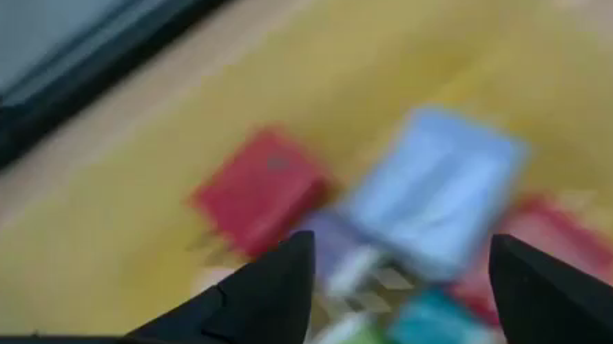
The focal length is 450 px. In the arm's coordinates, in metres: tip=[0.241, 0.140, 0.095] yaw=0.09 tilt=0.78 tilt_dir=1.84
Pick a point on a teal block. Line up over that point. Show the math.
Teal block: pixel (437, 329)
Where the gripper would land: (418, 296)
Error right in the image: about 0.006 m
Error up in the image: about -0.013 m
Image right, in the arm's axes = (cos(yaw), sin(yaw)) = (cos(0.09), sin(0.09)) = (0.996, 0.090)
Image up, in the arm's axes = (-sin(yaw), cos(yaw)) = (-0.090, 0.996)
Move = error right * image right + error up * image up = 0.006 * (0.996, 0.090) + (-0.013) * (-0.090, 0.996) = (0.007, -0.012) m
Target = tip + move = (0.241, 0.140) + (0.007, -0.012) = (0.248, 0.128) m
Distance to move = sqrt(0.007^2 + (-0.012)^2) = 0.014 m
Already lined up (within 0.02 m)? 0.014 < 0.02, so yes
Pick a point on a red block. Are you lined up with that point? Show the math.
Red block: pixel (261, 190)
Where the gripper would land: (418, 296)
Error right in the image: about -0.072 m
Error up in the image: about 0.051 m
Image right, in the arm's axes = (cos(yaw), sin(yaw)) = (cos(0.09), sin(0.09)) = (0.996, 0.090)
Image up, in the arm's axes = (-sin(yaw), cos(yaw)) = (-0.090, 0.996)
Move = error right * image right + error up * image up = -0.072 * (0.996, 0.090) + 0.051 * (-0.090, 0.996) = (-0.076, 0.044) m
Target = tip + move = (0.241, 0.140) + (-0.076, 0.044) = (0.165, 0.184) m
Distance to move = sqrt((-0.076)^2 + 0.044^2) = 0.088 m
Lined up (within 0.02 m)? 0.088 >= 0.02, so no
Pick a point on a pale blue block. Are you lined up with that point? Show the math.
Pale blue block: pixel (437, 190)
Where the gripper would land: (418, 296)
Error right in the image: about 0.010 m
Error up in the image: about 0.034 m
Image right, in the arm's axes = (cos(yaw), sin(yaw)) = (cos(0.09), sin(0.09)) = (0.996, 0.090)
Image up, in the arm's axes = (-sin(yaw), cos(yaw)) = (-0.090, 0.996)
Move = error right * image right + error up * image up = 0.010 * (0.996, 0.090) + 0.034 * (-0.090, 0.996) = (0.007, 0.035) m
Target = tip + move = (0.241, 0.140) + (0.007, 0.035) = (0.248, 0.175) m
Distance to move = sqrt(0.007^2 + 0.035^2) = 0.036 m
Lined up (within 0.02 m)? 0.036 >= 0.02, so no
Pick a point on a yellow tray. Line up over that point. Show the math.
Yellow tray: pixel (109, 267)
Where the gripper would land: (418, 296)
Error right in the image: about -0.169 m
Error up in the image: about 0.024 m
Image right, in the arm's axes = (cos(yaw), sin(yaw)) = (cos(0.09), sin(0.09)) = (0.996, 0.090)
Image up, in the arm's axes = (-sin(yaw), cos(yaw)) = (-0.090, 0.996)
Move = error right * image right + error up * image up = -0.169 * (0.996, 0.090) + 0.024 * (-0.090, 0.996) = (-0.170, 0.009) m
Target = tip + move = (0.241, 0.140) + (-0.170, 0.009) = (0.071, 0.149) m
Distance to move = sqrt((-0.170)^2 + 0.009^2) = 0.170 m
Already lined up (within 0.02 m)? 0.170 >= 0.02, so no
